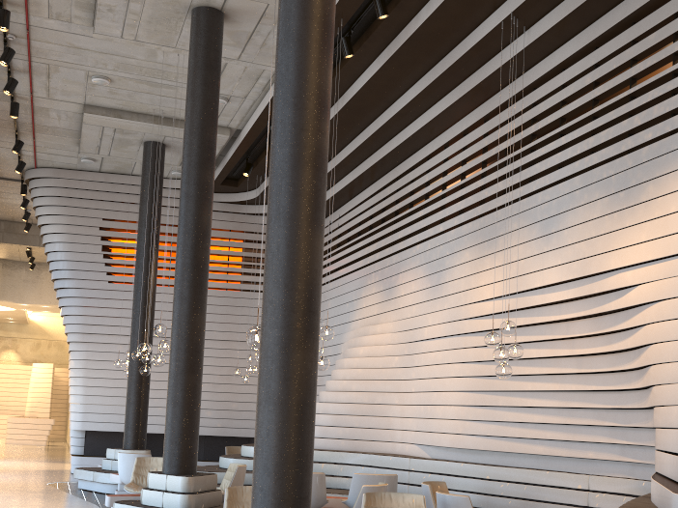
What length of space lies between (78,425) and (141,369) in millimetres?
4936

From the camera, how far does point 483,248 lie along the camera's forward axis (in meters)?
10.3

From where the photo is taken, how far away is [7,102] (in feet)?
46.2

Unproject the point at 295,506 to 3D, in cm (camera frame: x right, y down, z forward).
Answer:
(-27, 153, 506)

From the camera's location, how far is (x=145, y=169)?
15.1 meters

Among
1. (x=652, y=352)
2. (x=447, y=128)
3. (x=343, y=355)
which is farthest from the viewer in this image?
(x=343, y=355)

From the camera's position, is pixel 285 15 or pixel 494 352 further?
pixel 494 352

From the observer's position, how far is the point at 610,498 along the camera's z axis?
340 inches

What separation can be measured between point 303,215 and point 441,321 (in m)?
6.13

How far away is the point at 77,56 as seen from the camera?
1210 cm

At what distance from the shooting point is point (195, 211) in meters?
9.69

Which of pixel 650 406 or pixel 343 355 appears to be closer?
pixel 650 406

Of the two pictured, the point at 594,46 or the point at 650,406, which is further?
the point at 594,46

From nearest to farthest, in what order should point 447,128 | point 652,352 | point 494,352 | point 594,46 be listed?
point 652,352 < point 494,352 < point 594,46 < point 447,128

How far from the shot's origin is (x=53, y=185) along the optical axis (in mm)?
17606

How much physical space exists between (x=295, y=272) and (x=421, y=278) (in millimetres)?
6865

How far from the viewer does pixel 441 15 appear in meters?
9.47

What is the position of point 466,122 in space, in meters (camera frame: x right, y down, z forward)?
(1.67, -1.70, 11.27)

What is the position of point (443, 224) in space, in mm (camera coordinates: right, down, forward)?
(1412, -390, 11509)

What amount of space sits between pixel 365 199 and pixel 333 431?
444 centimetres

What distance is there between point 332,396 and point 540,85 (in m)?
5.74

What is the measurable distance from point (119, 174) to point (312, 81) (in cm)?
1307

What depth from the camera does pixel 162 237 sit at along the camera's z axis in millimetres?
17898
